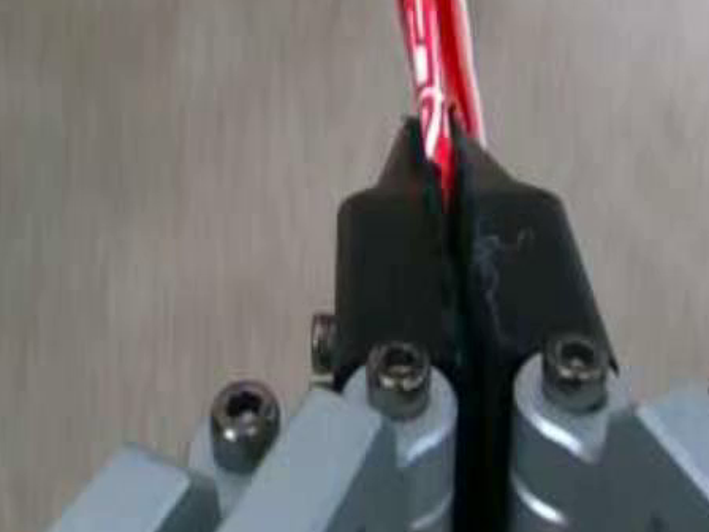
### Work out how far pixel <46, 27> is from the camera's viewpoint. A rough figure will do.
37 cm

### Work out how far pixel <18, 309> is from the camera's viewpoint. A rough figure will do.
33 cm

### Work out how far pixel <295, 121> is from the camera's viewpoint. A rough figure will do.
41 cm

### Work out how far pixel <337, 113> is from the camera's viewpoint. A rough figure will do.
42 cm

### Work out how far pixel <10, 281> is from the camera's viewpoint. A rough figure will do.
33 cm

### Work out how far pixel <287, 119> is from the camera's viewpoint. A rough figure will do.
41 cm

